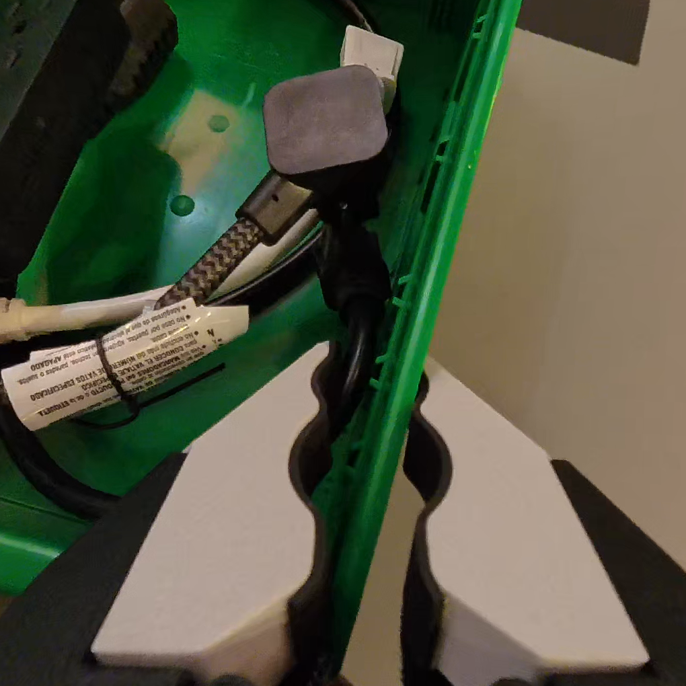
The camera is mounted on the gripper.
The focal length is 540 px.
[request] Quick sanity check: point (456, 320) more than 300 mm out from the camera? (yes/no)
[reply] No.
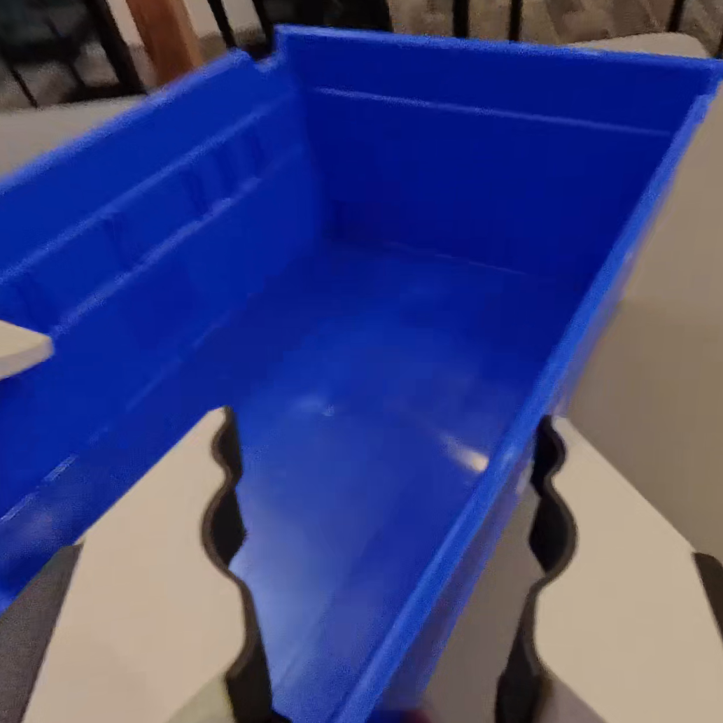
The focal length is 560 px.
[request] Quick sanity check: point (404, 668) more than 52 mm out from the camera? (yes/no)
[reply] Yes.
